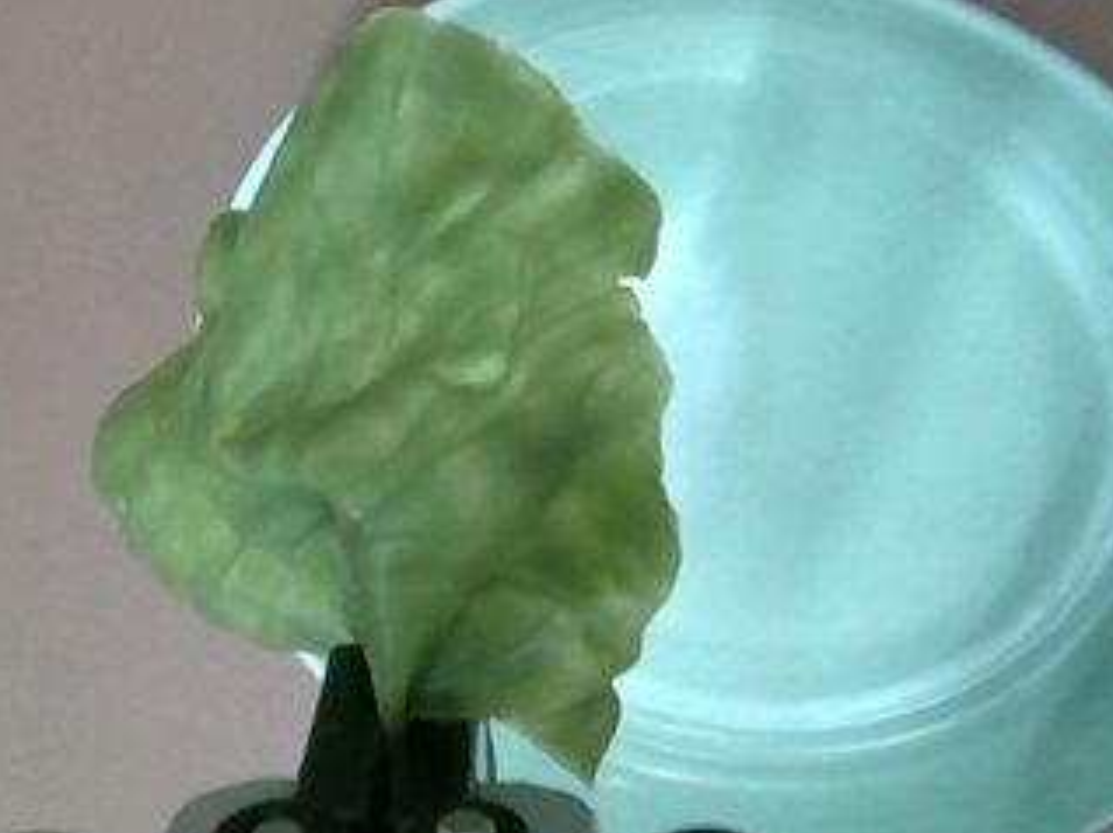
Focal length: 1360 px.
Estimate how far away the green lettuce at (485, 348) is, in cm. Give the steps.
Actual size ≈ 6.2 cm
Endpoints: (317, 650), (597, 149)
Apparent size = √((597 - 317)² + (650 - 149)²) = 574 px
Distance = focal length · actual size / apparent size = 1360 · 6.2 / 574 = 14.7 cm
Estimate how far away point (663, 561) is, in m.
0.14
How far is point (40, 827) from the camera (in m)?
0.38
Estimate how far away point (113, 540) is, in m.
0.33
